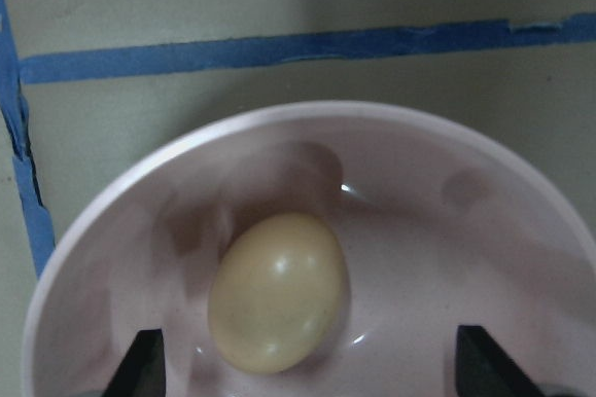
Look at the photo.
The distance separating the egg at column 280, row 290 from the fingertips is 0.026 metres.
